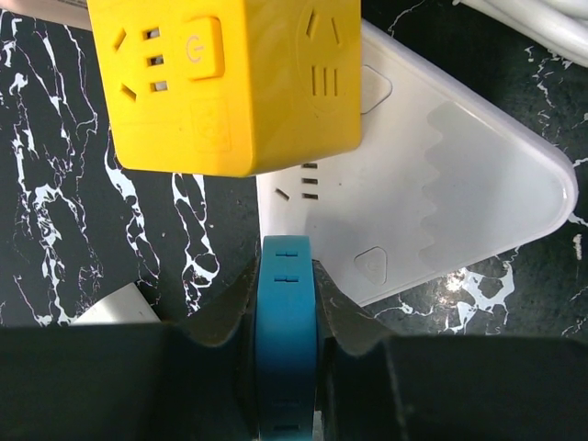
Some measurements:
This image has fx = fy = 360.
1. Suppose the robot picks up the yellow cube adapter at 225,87, then the white power strip at 447,184. Which way does its hand move between the picks, right or left?
right
2. Poking the white power strip at 447,184 so it drifts away from the yellow cube adapter at 225,87: right or left side, as the camera sees it?
left
